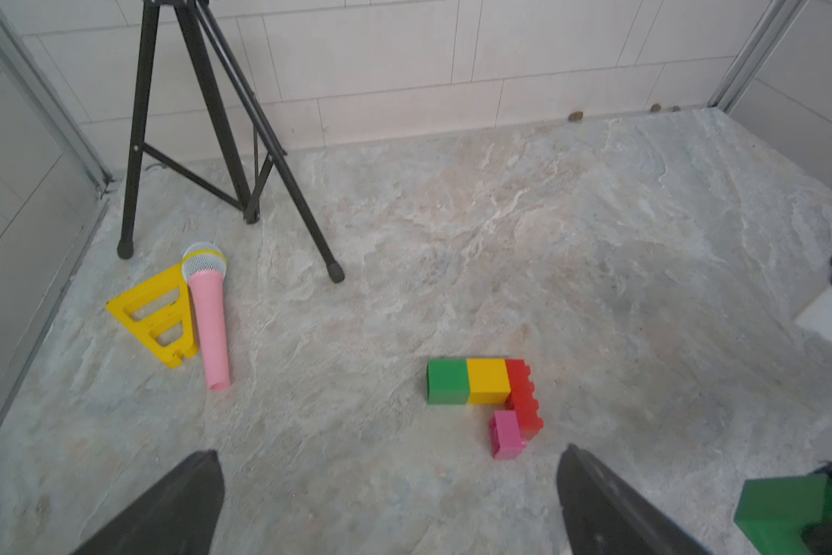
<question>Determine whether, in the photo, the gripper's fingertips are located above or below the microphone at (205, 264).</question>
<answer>Below.</answer>
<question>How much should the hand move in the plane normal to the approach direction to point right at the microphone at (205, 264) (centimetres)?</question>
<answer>Left 21.9 centimetres and down 11.3 centimetres.</answer>
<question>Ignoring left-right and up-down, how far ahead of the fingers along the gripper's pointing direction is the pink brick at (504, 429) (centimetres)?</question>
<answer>15.7 centimetres.</answer>
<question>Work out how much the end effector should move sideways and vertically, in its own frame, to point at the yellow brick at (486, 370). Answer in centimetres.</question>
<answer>Right 9.2 centimetres and down 16.1 centimetres.</answer>
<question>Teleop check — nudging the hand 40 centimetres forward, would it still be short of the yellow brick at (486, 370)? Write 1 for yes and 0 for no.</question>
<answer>0</answer>
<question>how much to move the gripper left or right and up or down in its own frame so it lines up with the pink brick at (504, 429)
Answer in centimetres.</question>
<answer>Right 10.0 centimetres and down 18.0 centimetres.</answer>
